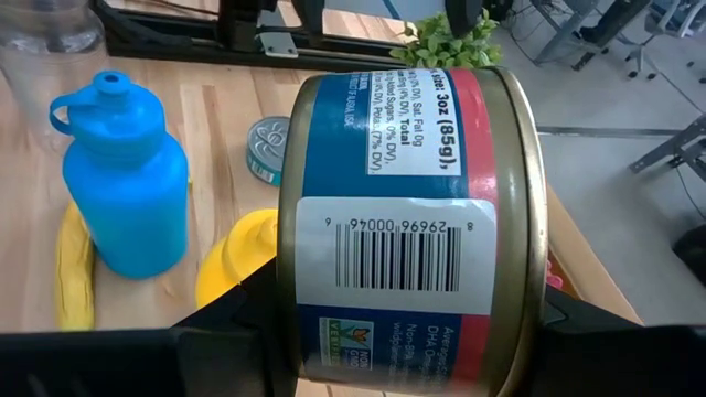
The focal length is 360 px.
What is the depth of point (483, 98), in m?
0.067
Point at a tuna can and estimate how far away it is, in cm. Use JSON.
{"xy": [413, 243], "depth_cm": 5.8}
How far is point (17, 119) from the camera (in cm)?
36.0
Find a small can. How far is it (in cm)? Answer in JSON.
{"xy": [268, 130], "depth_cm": 42.6}
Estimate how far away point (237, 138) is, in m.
0.445
